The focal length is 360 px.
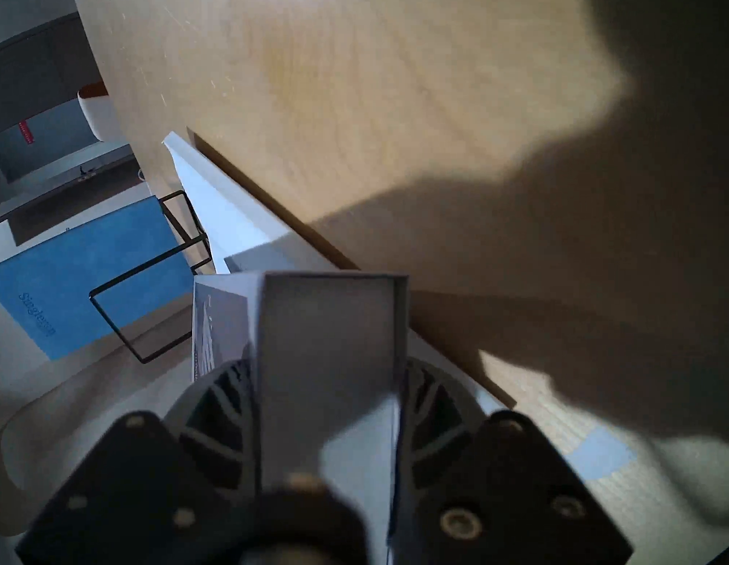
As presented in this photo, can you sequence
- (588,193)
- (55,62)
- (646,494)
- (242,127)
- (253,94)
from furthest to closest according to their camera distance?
(55,62)
(242,127)
(253,94)
(646,494)
(588,193)

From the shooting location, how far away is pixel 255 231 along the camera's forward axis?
0.200 metres

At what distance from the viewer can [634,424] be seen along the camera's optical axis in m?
0.089

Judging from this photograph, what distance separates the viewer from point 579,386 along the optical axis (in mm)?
99

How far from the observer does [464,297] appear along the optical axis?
118 millimetres

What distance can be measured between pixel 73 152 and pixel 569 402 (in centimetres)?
649.3

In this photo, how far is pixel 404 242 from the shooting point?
0.414 feet

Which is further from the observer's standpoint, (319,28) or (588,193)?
(319,28)

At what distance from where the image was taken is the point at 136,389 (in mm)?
1603

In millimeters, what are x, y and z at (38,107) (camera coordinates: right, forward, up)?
(-3130, 2600, 1657)

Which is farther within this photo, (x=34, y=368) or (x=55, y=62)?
(x=55, y=62)

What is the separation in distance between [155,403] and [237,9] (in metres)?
1.838

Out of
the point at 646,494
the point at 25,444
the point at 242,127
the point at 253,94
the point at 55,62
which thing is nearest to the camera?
the point at 646,494

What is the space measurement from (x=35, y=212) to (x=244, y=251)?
156.58 inches

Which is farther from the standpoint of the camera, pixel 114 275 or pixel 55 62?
pixel 55 62

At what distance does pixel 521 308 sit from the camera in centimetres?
10.1

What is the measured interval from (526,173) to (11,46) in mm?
4273

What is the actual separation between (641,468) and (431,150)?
111 millimetres

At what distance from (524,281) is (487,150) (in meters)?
0.036

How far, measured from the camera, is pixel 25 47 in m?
2.196

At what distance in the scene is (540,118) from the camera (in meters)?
0.069

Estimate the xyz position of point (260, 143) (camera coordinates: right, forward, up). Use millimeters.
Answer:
(-53, 173, 72)

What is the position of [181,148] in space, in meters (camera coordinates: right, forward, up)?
(-0.135, 0.238, 0.098)
